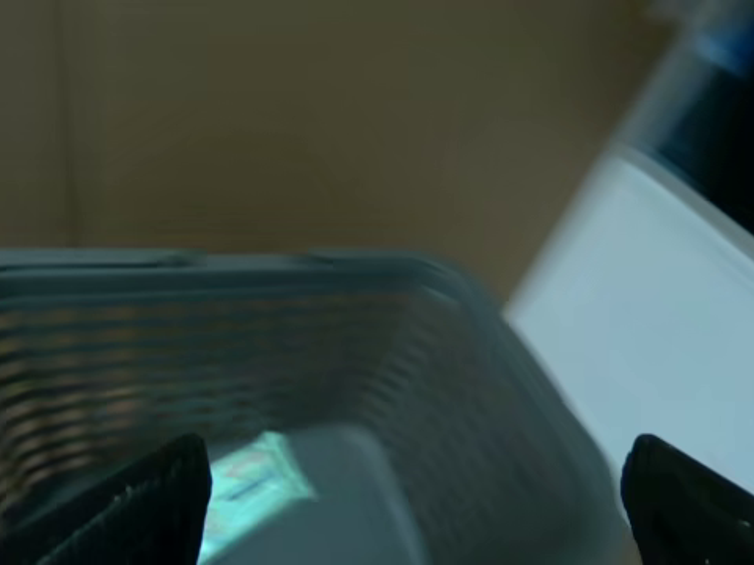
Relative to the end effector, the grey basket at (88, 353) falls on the left.
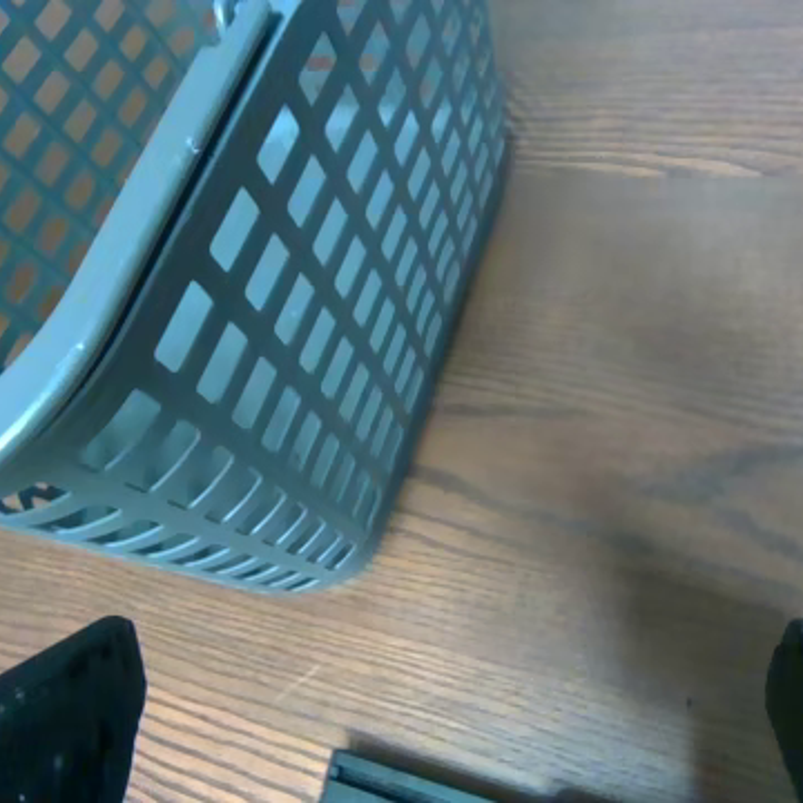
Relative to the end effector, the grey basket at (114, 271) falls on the left.
